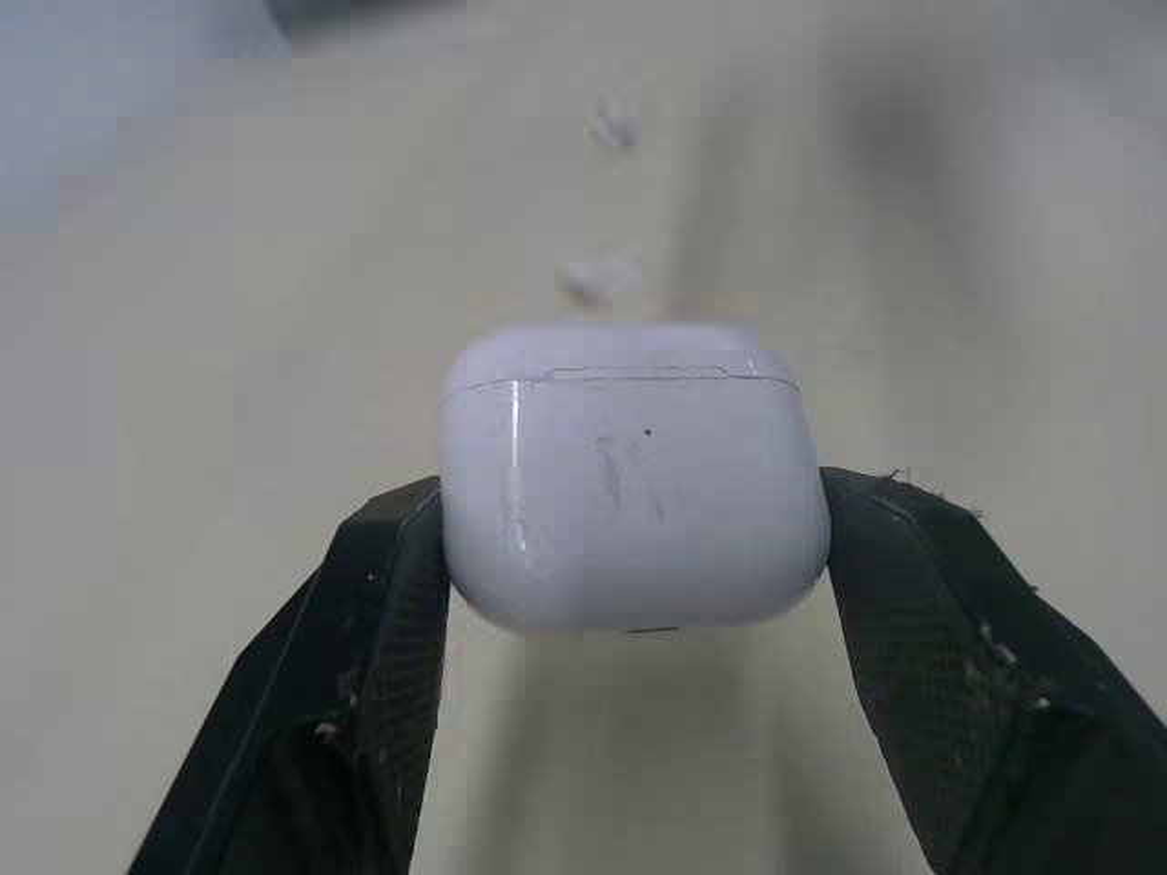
Let's figure out how wide the small white glossy earbud case is. Reply in plain English. Around 4.8 centimeters, I'd say.
depth from camera for the small white glossy earbud case
Reply in plain English. That's 8.5 centimeters.
